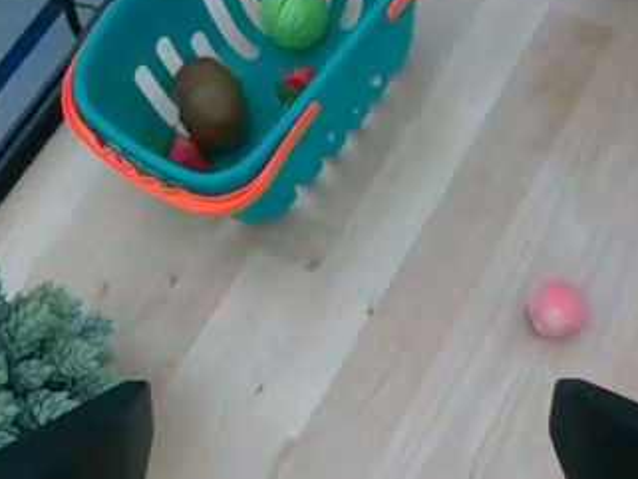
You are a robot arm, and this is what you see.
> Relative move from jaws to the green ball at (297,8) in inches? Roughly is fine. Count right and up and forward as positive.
-1, +4, +16
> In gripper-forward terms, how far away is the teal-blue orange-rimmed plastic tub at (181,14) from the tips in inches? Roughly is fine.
15
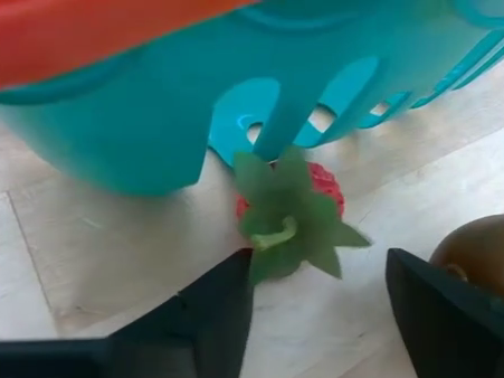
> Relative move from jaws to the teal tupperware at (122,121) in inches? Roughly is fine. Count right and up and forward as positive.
-2, +2, -1
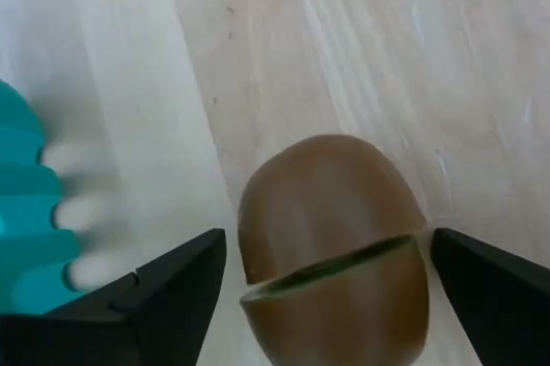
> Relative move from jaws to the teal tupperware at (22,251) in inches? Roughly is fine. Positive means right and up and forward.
-4, +0, +0
